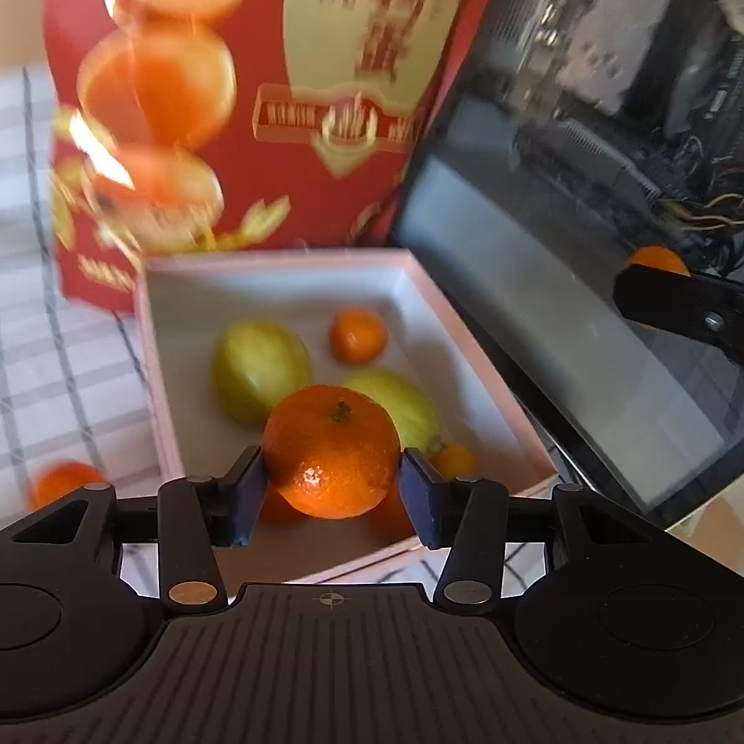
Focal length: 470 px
- Guess how far the pink box at x=188, y=298 is from the lens. (in meters) Reply in plain English.
- The depth is 0.280 metres.
- Guess how far the red printed package at x=250, y=90 is from the lens. (in meters) Reply in plain English.
- The depth is 0.219 metres.
- Guess how far the large orange at x=329, y=444 is from the lens. (in meters) Reply in plain English.
- The depth is 0.127 metres.
- Before I do anything, I need to know how wide the large orange at x=329, y=444 is. (in meters) Reply in plain English.
- Around 0.040 metres across.
